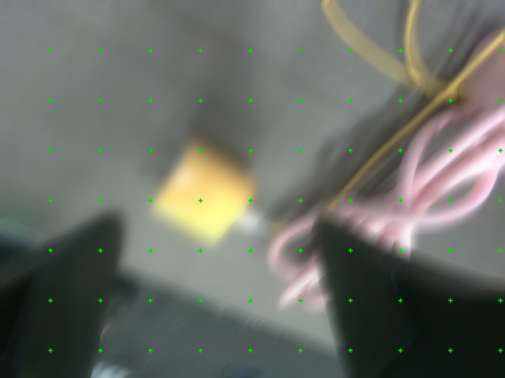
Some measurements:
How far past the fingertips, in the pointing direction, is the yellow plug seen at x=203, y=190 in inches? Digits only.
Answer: 1.1
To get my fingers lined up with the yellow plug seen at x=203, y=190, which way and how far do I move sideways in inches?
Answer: left 0.3
